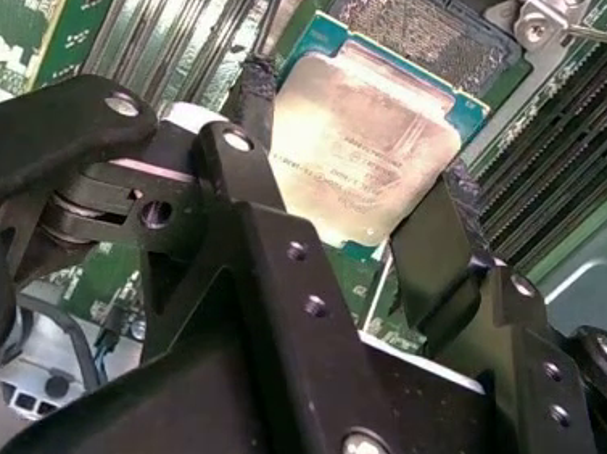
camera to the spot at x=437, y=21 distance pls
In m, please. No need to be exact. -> about 0.17 m
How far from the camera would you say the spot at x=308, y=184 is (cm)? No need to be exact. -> about 15 cm
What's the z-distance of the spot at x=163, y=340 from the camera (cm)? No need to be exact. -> about 10 cm
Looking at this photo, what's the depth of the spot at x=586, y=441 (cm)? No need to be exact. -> about 8 cm
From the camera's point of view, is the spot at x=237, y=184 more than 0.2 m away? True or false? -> false
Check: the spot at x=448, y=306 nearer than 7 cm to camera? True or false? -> false
